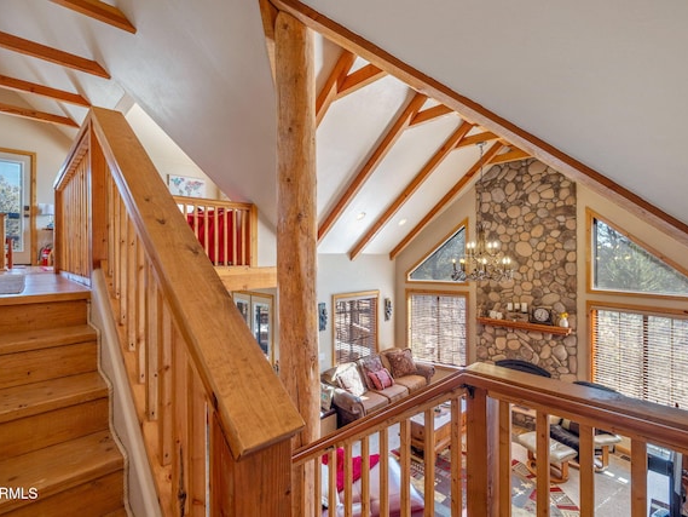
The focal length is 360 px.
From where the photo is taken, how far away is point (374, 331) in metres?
8.16

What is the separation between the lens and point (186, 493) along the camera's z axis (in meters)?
0.89

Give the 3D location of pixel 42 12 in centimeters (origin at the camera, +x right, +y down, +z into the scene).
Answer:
(-333, -272, 395)

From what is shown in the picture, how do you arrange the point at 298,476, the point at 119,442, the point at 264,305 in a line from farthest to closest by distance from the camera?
the point at 264,305
the point at 298,476
the point at 119,442

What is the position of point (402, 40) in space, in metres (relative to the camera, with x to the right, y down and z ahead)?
(0.34, -1.27, 2.12)

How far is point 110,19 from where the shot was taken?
10.9 feet

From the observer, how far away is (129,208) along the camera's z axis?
3.55 feet

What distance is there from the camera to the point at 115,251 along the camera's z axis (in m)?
1.54

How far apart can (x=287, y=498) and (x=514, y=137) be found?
2586mm

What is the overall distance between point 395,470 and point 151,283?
3756 mm

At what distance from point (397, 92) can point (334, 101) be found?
89cm

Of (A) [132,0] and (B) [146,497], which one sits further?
(A) [132,0]

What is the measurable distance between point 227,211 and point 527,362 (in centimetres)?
611

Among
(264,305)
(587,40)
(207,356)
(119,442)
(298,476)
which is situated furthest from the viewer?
(264,305)

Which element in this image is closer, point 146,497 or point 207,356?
point 207,356

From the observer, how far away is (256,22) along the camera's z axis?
8.85 ft

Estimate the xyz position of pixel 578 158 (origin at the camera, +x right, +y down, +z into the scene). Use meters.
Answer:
(1.51, -0.65, 2.37)

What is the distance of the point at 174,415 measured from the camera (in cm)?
95

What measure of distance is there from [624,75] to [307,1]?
1868 mm

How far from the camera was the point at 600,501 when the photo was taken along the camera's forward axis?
15.5 ft

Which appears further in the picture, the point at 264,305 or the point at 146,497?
the point at 264,305

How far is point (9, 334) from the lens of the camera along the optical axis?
1.49 m

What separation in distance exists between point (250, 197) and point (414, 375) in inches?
198
